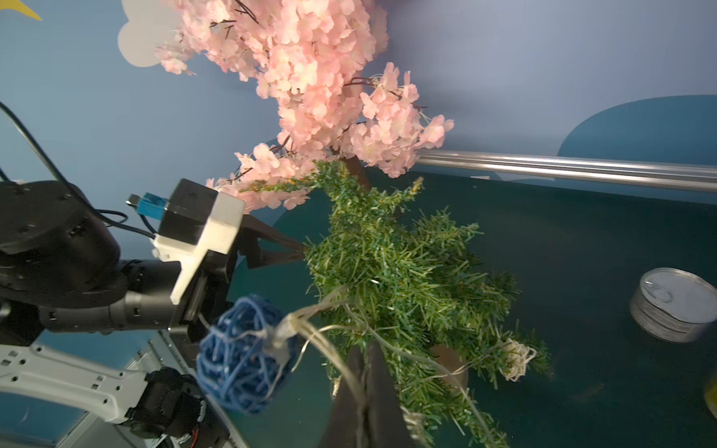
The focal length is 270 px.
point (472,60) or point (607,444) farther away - point (472,60)
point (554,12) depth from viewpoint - 0.421 m
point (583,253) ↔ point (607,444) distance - 0.281 m
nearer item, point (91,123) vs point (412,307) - point (412,307)
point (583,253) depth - 0.504 m
